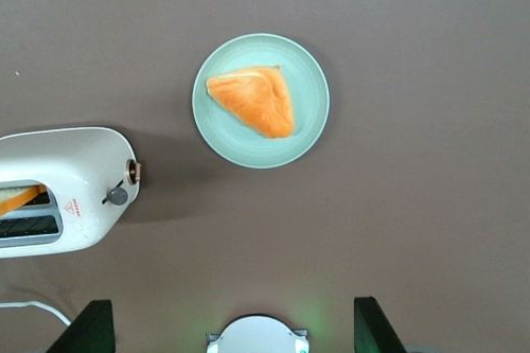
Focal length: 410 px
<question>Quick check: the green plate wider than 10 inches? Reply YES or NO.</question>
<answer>NO</answer>
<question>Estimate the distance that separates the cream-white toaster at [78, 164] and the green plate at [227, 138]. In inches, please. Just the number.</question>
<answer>8.5</answer>
